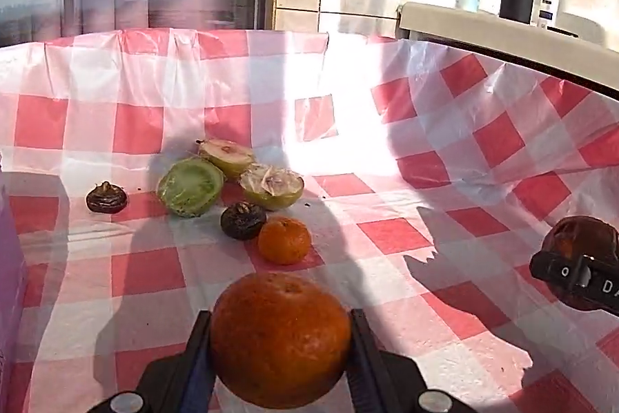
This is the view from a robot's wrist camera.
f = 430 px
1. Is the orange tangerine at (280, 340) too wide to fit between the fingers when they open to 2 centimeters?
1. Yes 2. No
1.
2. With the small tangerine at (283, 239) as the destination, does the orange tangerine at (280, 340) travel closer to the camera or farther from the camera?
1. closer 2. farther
2.
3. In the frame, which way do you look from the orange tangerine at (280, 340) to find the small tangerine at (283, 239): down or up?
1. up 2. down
1.
